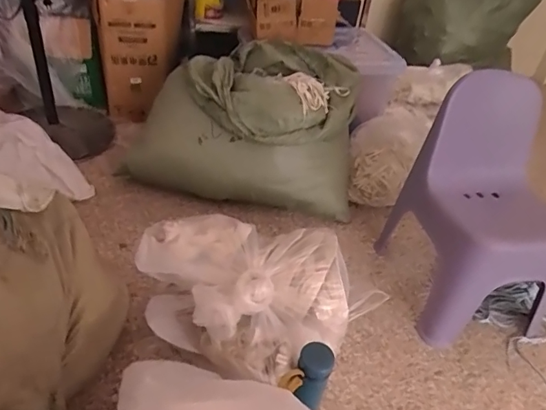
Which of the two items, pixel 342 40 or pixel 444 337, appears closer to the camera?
pixel 444 337

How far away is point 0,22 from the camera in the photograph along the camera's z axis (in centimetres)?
164.5

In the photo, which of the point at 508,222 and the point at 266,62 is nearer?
the point at 508,222

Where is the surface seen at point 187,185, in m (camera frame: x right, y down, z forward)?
(-0.268, -0.062, 1.409)

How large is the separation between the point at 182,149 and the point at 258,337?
2.328ft

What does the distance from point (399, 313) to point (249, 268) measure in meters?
0.485

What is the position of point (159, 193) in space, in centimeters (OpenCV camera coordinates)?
(-35.5, -3.6, 142.0)

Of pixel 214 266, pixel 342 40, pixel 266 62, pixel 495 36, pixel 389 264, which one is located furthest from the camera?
pixel 495 36

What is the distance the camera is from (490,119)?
1.040m

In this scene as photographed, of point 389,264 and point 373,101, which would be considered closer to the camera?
point 389,264

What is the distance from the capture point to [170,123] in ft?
4.753

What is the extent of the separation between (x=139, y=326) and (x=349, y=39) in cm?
126.1

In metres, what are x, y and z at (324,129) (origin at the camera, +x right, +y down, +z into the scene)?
(0.148, -0.217, 1.269)

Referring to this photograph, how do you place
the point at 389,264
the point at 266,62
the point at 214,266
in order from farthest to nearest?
the point at 266,62 > the point at 389,264 > the point at 214,266

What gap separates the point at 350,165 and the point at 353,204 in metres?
0.133

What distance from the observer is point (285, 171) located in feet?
4.321

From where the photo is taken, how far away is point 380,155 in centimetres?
139.3

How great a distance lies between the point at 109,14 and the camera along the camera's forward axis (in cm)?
139.0

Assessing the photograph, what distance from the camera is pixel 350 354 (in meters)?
1.057

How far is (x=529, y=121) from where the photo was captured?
41.39 inches

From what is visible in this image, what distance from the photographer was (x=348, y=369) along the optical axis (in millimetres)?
1024

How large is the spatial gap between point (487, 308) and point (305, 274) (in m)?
0.602

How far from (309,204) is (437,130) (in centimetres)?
46.1
